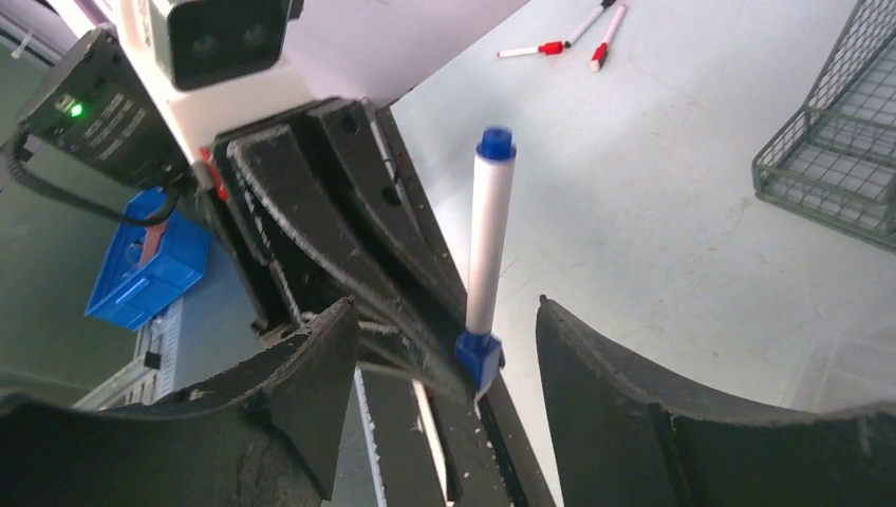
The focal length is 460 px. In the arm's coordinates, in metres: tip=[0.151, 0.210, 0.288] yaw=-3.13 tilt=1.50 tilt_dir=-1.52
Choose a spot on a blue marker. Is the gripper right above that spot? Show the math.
Blue marker: pixel (477, 351)
Where the gripper would land: (628, 451)
Error right in the image ≈ 0.002 m
Error up in the image ≈ -0.010 m, ignoring height (the point only appears above the landing spot because of the viewpoint)
Image right, in the arm's axes = (cos(yaw), sin(yaw)) = (cos(-3.13), sin(-3.13)) = (-1.000, -0.012)
Image up, in the arm's axes = (-sin(yaw), cos(yaw)) = (0.012, -1.000)
Move = error right × image right + error up × image up = 0.002 × (-1.000, -0.012) + (-0.010) × (0.012, -1.000) = (-0.002, 0.010) m
New position = tip + move = (0.151, 0.210) + (-0.002, 0.010) = (0.149, 0.220) m
Distance to move = √((-0.002)² + 0.010²) = 0.010 m
Lined up (within 0.02 m)? 0.010 < 0.02, so yes
